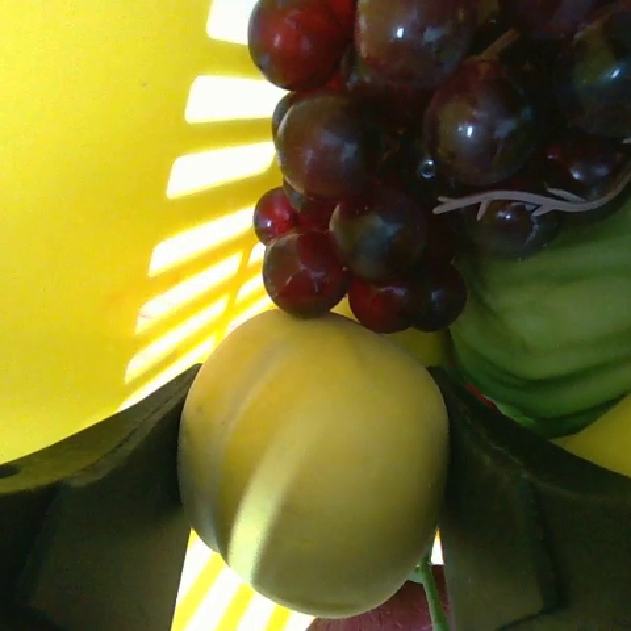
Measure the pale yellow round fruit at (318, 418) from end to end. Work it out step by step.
Actual span ≈ 5.9 cm
Edge pixels: (287, 606), (336, 315)
Apparent span = √((336 − 287)² + (606 − 315)²) = 295 px
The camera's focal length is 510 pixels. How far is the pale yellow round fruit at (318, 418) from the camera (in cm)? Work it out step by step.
Distance from the camera = focal length × actual span ÷ apparent span = 510 × 5.9 ÷ 295 = 10.2 cm
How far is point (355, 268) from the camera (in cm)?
9.7
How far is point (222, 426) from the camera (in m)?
0.098
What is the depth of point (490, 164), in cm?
7.6
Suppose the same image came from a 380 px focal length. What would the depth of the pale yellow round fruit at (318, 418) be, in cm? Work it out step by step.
Distance from the camera = focal length × actual span ÷ apparent span = 380 × 5.9 ÷ 295 = 7.6 cm
